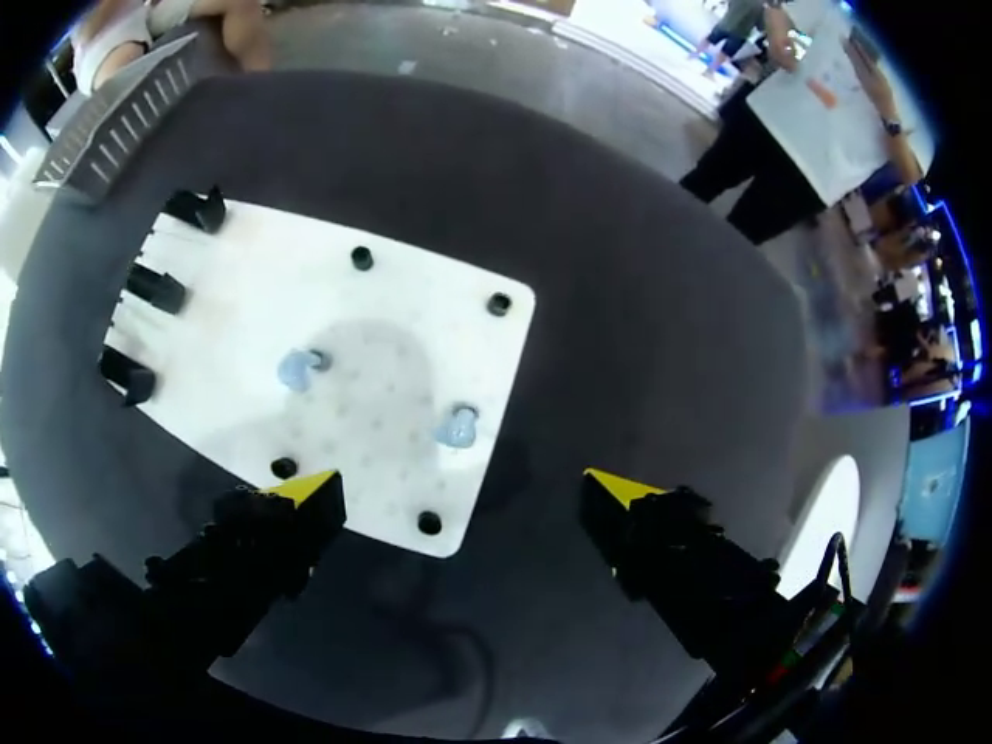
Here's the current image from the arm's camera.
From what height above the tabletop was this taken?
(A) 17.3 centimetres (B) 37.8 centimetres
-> (A)
